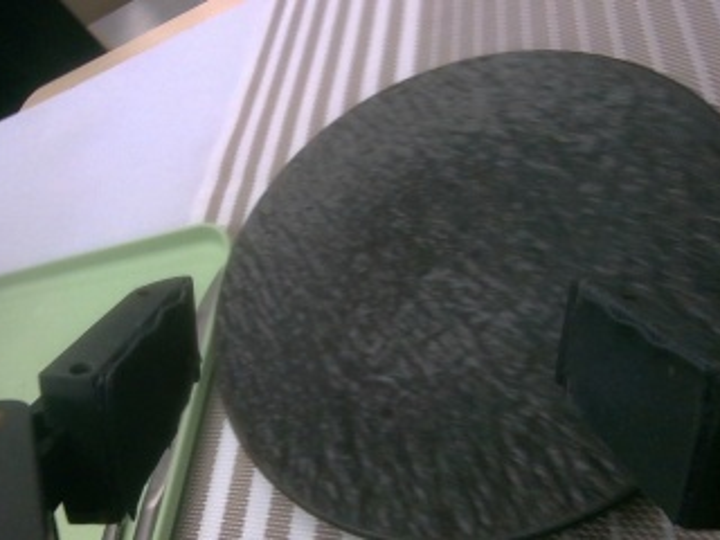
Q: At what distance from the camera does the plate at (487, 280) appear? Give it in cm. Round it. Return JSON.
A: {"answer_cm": 19}
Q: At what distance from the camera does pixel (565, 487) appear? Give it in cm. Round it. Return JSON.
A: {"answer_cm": 13}
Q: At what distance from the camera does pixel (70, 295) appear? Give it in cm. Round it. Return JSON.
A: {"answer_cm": 33}
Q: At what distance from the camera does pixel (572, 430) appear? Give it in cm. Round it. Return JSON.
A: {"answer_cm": 14}
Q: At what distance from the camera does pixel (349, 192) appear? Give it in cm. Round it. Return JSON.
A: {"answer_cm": 24}
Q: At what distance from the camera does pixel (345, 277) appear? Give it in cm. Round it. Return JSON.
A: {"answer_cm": 22}
